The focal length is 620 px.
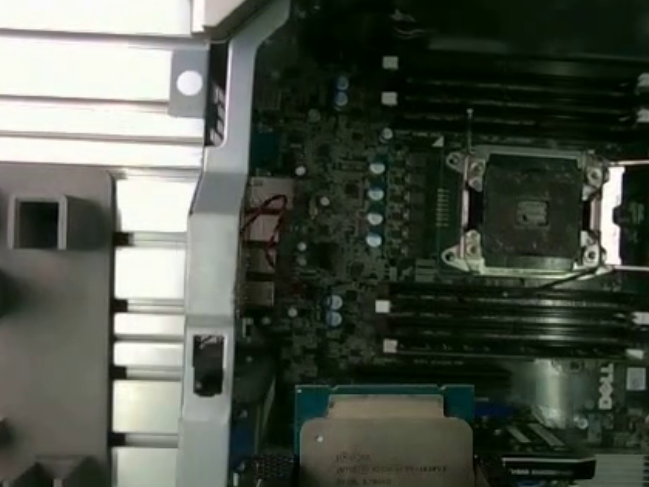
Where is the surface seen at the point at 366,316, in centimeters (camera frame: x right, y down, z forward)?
(2.4, 4.1, 34.9)

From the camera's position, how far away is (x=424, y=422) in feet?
0.496

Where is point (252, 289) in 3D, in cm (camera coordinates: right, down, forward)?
(-3.8, 2.5, 33.4)

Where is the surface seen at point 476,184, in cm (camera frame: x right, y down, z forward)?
(8.8, -3.4, 35.0)

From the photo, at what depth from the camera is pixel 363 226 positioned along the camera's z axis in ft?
1.151

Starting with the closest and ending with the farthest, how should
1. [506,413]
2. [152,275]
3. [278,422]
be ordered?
1. [278,422]
2. [506,413]
3. [152,275]

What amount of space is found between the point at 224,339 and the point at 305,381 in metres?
0.158

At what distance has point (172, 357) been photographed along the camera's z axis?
14.57 inches

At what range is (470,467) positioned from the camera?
5.89 inches

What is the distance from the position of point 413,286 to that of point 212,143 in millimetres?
170

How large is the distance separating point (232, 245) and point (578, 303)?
0.235m

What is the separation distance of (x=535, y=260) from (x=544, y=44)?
12.2cm

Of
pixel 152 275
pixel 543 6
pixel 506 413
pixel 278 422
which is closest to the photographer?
pixel 543 6

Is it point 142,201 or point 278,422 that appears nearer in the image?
point 278,422

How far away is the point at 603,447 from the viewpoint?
352 millimetres

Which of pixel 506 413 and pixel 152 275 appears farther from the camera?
pixel 152 275

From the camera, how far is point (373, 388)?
0.165 meters

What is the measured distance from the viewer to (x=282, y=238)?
34.3cm

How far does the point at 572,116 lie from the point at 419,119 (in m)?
0.090

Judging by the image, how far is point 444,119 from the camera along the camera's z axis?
351 mm

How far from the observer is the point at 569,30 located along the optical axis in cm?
31.3

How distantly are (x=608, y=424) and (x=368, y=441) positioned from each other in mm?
262

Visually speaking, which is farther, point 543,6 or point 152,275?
point 152,275
